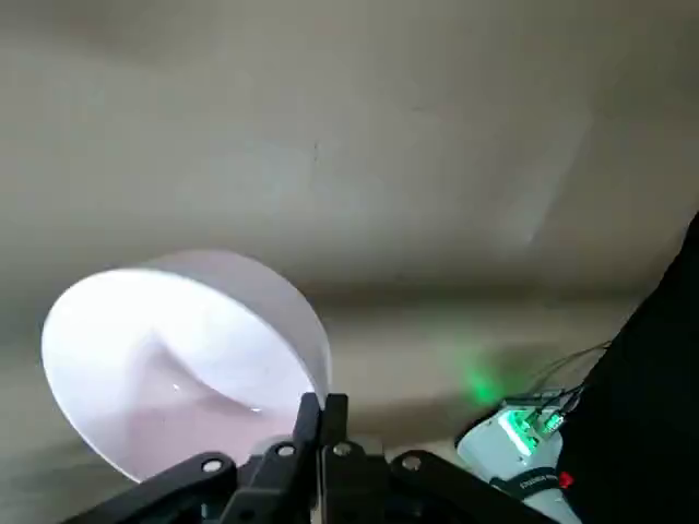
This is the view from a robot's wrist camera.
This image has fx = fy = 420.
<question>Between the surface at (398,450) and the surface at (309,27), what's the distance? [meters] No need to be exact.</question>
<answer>My estimate is 0.70 m.</answer>
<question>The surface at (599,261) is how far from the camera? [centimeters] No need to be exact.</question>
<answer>63 cm, roughly.</answer>
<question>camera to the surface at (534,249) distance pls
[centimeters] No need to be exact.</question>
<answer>57 cm from the camera.</answer>
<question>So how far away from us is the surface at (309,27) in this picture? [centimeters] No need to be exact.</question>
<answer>About 33 cm.</answer>
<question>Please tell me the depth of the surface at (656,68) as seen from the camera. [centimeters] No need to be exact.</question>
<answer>About 46 cm.</answer>
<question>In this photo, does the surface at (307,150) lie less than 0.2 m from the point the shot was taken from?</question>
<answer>no</answer>
